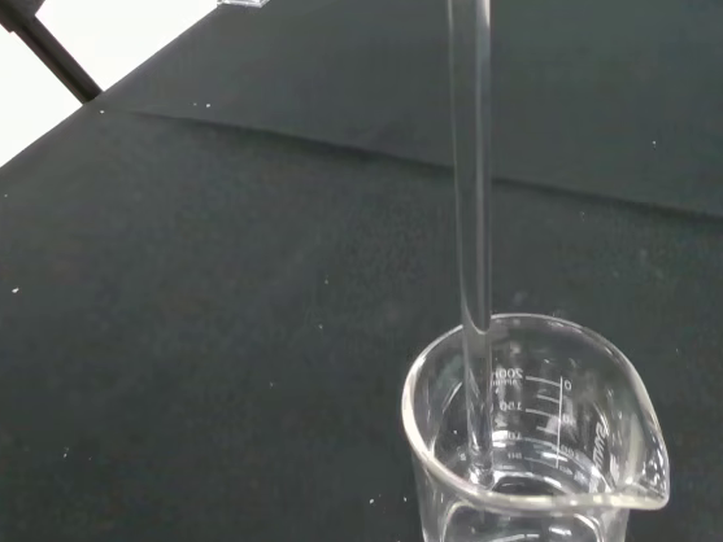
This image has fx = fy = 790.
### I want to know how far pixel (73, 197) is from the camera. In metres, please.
0.50

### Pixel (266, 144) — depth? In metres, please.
0.52

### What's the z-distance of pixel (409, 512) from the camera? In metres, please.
0.31

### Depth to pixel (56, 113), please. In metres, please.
2.11

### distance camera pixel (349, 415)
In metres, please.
0.35

